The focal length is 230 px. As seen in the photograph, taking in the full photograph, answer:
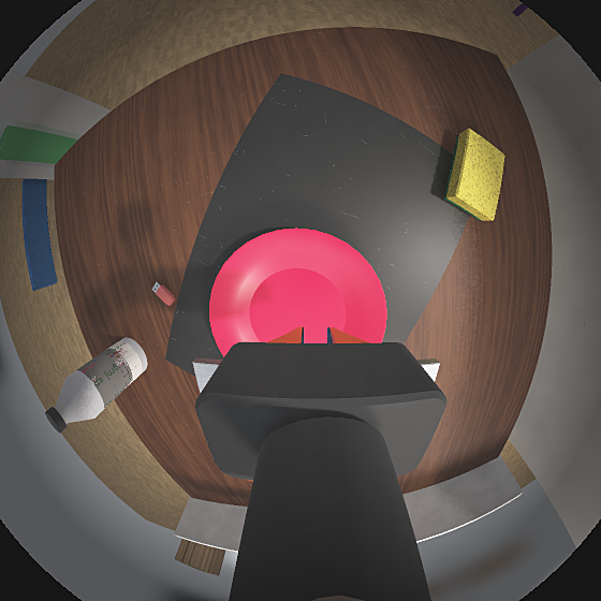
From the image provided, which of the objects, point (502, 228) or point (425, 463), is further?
point (425, 463)

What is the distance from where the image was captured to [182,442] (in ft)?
1.162

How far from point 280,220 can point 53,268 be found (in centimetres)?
202.9

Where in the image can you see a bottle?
(98, 383)

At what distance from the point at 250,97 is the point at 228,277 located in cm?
22.1

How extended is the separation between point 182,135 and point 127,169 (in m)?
0.099

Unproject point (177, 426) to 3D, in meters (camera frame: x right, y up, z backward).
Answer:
(-0.226, -0.232, -0.340)

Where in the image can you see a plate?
(295, 291)

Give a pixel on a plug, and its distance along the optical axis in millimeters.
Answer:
[163, 293], 257 millimeters

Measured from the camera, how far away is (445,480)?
36.6 centimetres

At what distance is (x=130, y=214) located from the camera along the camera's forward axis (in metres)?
0.240

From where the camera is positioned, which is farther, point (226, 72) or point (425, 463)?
point (425, 463)

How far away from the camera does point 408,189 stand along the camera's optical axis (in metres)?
0.217

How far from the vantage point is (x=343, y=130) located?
20.3cm

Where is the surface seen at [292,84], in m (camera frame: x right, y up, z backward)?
(-0.009, 0.254, -0.187)

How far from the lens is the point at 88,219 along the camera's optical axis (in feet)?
0.797

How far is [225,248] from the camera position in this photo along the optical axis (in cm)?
24.8

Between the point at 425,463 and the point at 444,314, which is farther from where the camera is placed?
the point at 425,463

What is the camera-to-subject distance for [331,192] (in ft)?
0.739

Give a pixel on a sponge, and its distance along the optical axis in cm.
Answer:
(474, 176), 17.8 cm

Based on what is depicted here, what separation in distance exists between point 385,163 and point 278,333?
230mm
